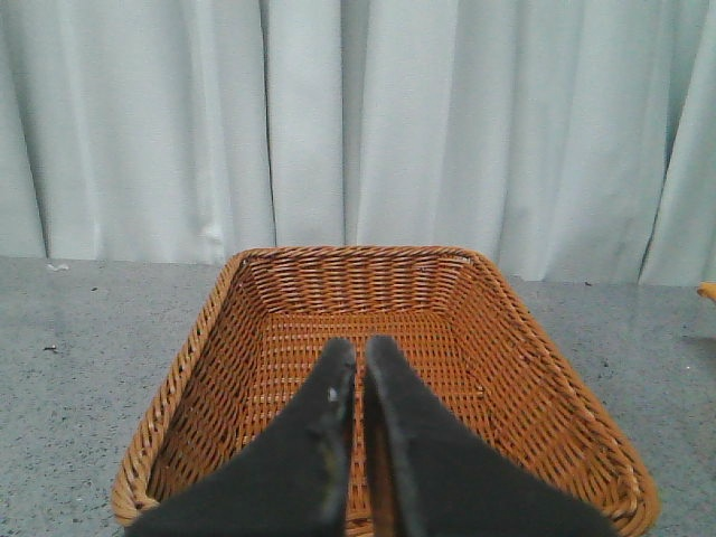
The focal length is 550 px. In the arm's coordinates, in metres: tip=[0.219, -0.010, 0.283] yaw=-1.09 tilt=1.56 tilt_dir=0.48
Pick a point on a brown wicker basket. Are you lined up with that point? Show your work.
Brown wicker basket: at (463, 329)
Going straight down, the gripper lands: below the picture
Offset right in the picture ≈ 0.107 m
Offset up in the picture ≈ 0.322 m
Picture right, in the arm's axes = (cos(yaw), sin(yaw)) = (cos(-1.09), sin(-1.09)) = (0.462, -0.887)
Picture up, in the arm's axes = (-sin(yaw), cos(yaw)) = (0.887, 0.462)
Move = offset right * picture right + offset up * picture up = 0.107 * (0.462, -0.887) + 0.322 * (0.887, 0.462) = (0.335, 0.054) m
Goal = tip + move = (0.219, -0.010) + (0.335, 0.054) = (0.554, 0.044) m
Distance to move = sqrt(0.335^2 + 0.054^2) = 0.339 m
Lined up (within 0.02 m)? 0.339 >= 0.02, so no
